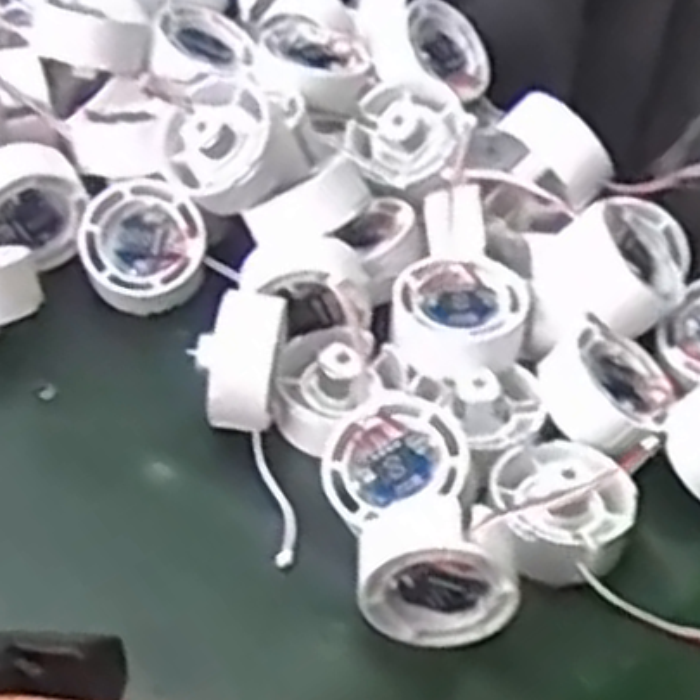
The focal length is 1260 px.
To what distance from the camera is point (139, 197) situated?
0.571 meters

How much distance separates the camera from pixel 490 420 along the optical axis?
51.0 cm

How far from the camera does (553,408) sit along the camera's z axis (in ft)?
1.694

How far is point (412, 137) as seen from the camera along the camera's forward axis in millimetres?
592

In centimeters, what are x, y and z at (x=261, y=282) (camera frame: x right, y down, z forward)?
(-3.8, -2.8, 53.8)

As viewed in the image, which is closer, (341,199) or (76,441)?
(76,441)

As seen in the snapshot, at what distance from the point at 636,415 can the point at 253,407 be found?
0.500ft

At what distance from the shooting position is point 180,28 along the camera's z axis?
64.5 centimetres

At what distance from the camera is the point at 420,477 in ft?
1.538

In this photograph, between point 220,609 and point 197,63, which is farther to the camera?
point 197,63

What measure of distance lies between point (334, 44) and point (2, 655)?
38.0 cm

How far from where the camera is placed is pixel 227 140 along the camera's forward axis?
0.552 metres

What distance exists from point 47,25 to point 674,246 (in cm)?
31.7

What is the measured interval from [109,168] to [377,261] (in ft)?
0.458

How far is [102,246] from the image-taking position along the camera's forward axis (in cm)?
56.0

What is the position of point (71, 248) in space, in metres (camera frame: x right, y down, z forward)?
(-0.129, -0.047, 0.581)

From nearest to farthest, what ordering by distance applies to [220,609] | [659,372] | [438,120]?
[220,609], [659,372], [438,120]

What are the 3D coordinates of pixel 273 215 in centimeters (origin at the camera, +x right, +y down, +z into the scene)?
(-3.3, -5.8, 55.0)

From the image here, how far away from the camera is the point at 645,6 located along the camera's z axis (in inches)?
21.83

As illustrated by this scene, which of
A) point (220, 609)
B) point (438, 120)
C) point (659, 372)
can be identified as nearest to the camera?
point (220, 609)

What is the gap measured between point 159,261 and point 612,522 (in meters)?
0.227

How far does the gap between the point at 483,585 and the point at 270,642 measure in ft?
0.269
